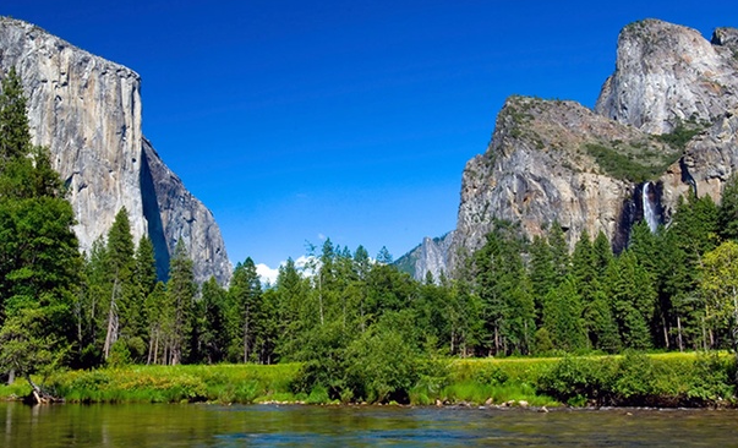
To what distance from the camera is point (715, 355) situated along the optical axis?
39.5 meters

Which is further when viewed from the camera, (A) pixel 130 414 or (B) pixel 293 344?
(B) pixel 293 344

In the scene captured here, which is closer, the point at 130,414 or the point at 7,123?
the point at 130,414

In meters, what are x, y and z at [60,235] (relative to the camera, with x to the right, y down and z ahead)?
(-22.27, 0.84, 50.58)

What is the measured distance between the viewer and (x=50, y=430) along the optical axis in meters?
26.5

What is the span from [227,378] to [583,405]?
23272 mm

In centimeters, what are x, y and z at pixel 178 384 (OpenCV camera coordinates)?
(-1206, 1016, 4449)

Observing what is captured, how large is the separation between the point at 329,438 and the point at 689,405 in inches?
890

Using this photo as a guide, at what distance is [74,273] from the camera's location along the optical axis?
57.6m

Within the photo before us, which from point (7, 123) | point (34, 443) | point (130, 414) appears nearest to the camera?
point (34, 443)

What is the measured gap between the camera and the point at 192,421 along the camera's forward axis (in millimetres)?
31462

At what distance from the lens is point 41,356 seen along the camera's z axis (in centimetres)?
4055

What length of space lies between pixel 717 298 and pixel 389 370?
19159 millimetres

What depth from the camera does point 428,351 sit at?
45.1 m

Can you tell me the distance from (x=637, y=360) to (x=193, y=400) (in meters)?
26.8

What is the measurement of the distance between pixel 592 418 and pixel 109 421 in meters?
21.6

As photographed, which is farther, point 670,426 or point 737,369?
point 737,369

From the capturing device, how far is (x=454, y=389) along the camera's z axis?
142 feet

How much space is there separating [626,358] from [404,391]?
43.0 ft

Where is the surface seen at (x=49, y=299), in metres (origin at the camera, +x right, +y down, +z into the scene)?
(-21.88, 5.16, 48.02)

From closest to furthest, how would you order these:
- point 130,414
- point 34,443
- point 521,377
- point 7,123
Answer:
point 34,443, point 130,414, point 521,377, point 7,123

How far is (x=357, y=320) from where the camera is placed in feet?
160

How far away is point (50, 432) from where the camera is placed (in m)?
25.7
